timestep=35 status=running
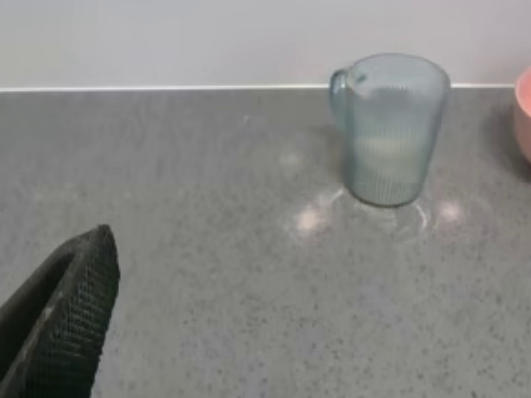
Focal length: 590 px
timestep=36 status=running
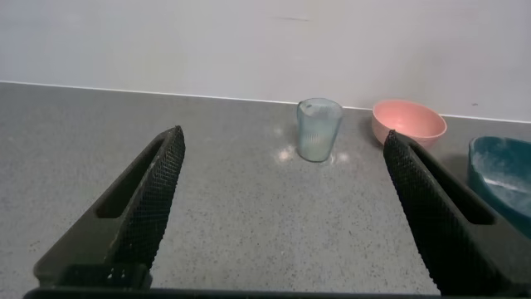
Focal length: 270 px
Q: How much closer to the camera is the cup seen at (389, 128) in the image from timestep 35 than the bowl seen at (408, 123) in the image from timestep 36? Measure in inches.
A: 5.8 in
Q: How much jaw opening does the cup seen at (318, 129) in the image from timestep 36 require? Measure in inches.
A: 3.0 in
